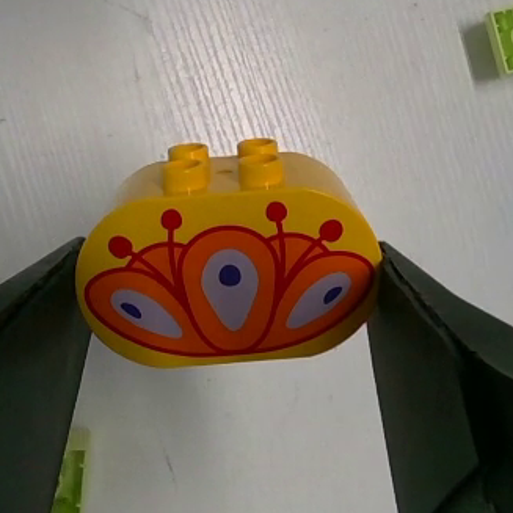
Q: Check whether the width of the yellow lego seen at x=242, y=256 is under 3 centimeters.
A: Nope.
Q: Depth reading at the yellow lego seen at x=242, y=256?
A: 12.3 centimeters.
